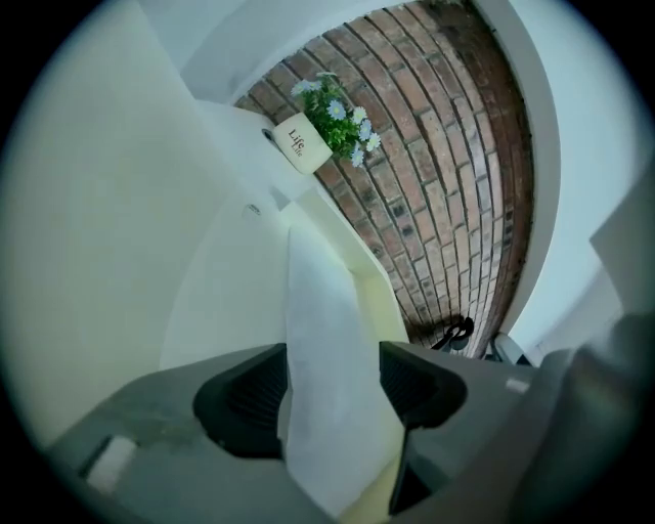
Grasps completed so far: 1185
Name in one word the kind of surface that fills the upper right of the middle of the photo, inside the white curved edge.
Brick
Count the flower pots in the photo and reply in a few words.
One flower pot.
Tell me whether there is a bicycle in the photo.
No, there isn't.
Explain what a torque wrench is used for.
A torque wrench is used to tighten nuts and bolts to a specific torque.
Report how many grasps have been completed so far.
So far, 1185 grasps have been completed.
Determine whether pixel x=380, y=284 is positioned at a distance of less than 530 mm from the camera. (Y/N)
Y
